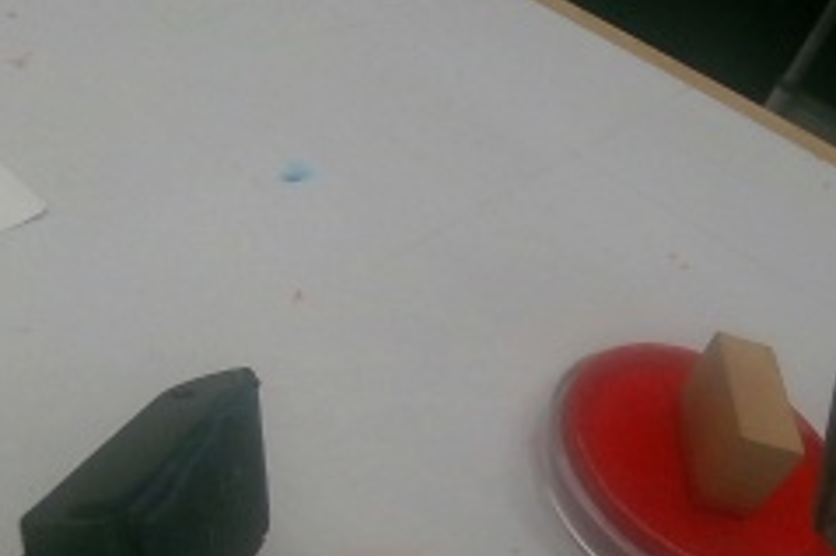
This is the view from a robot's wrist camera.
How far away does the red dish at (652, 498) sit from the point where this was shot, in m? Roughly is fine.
About 0.17 metres from the camera.
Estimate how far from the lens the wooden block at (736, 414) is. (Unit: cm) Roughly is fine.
The depth is 16 centimetres.
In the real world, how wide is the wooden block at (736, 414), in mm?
Looks like 24 millimetres.
